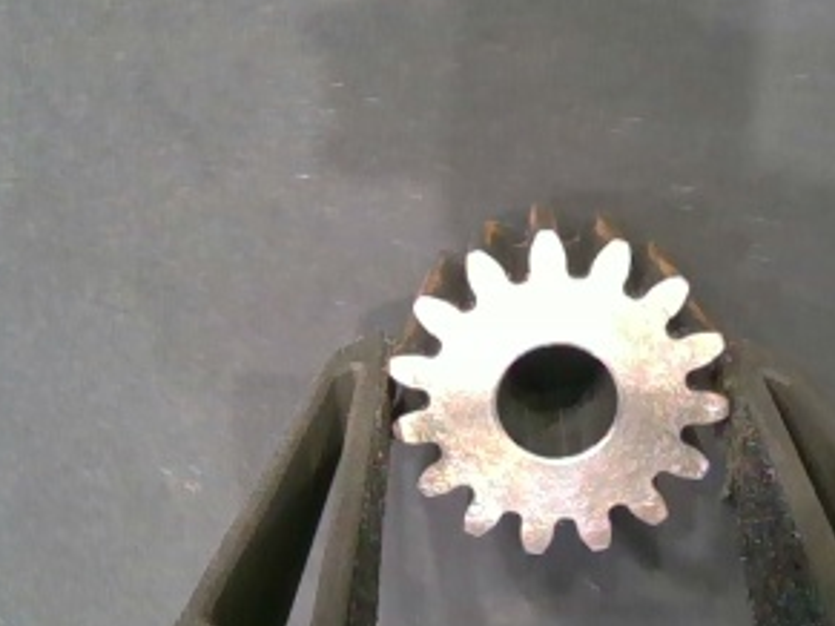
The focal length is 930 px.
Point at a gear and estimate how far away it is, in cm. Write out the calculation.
Location: (560, 412)
Edges: (545, 231), (571, 517)
Size in the image = √((571 - 545)² + (517 - 231)²) = 287 px
Actual size ≈ 3.9 cm
Depth = focal length × actual size / size in the image = 930 × 3.9 / 287 = 12.6 cm
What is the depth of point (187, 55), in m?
0.131
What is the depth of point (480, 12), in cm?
12.7
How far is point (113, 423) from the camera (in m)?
0.151
